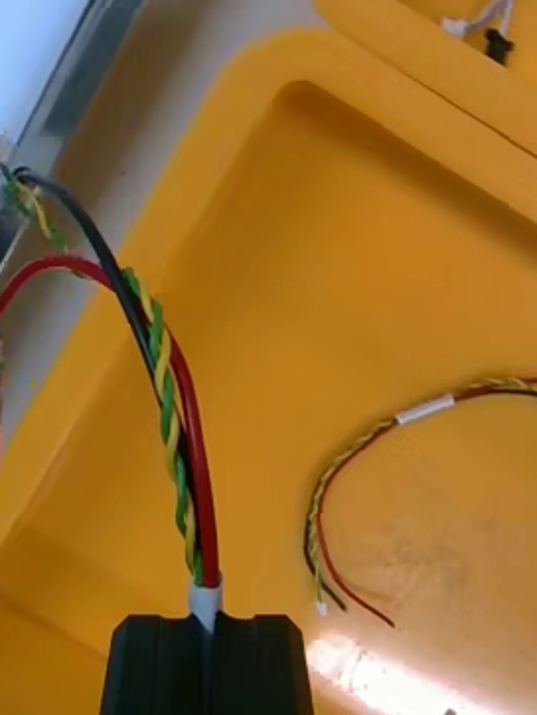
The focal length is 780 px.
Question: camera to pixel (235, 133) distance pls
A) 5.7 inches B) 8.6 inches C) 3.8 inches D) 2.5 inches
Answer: B) 8.6 inches

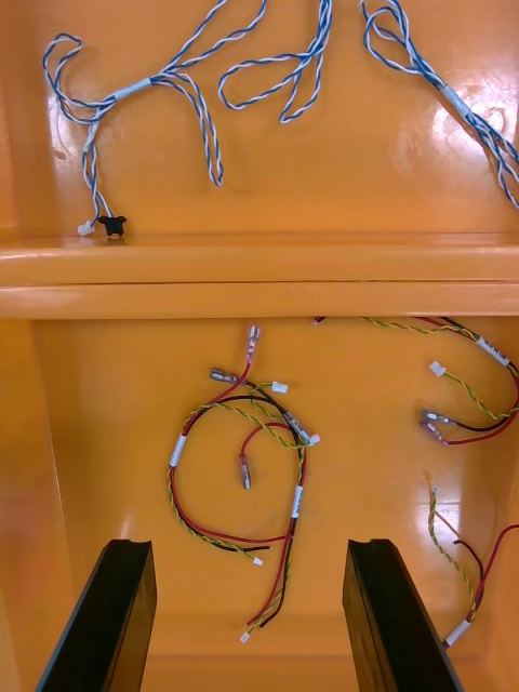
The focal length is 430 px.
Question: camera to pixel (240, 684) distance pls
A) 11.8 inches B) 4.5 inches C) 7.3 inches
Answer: A) 11.8 inches

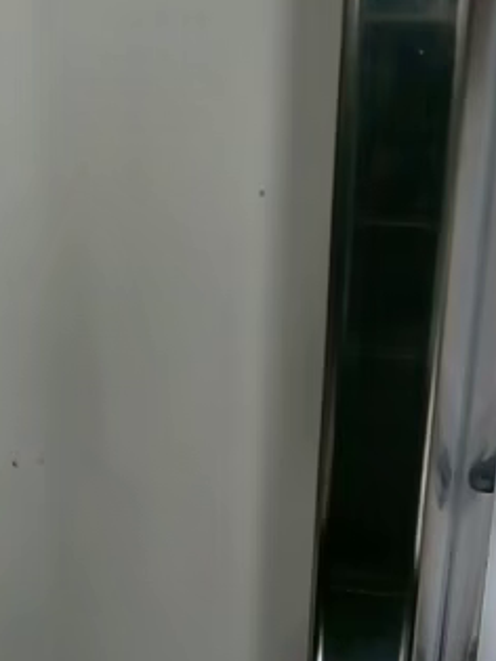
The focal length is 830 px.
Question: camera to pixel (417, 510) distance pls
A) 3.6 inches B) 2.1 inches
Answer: A) 3.6 inches

